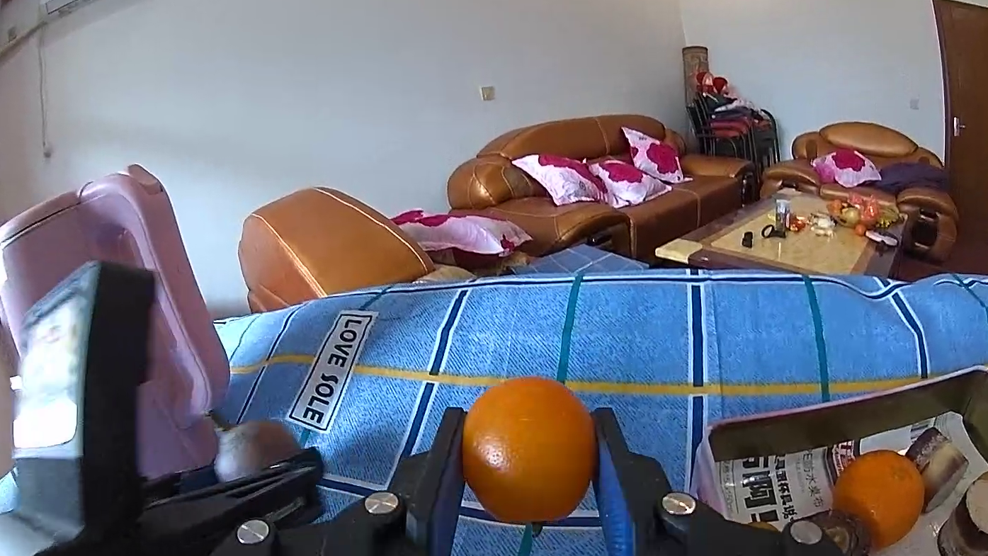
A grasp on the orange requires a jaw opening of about 0.033m.
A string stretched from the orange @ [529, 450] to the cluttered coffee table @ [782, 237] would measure 1.602m.
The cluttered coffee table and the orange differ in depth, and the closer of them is the orange.
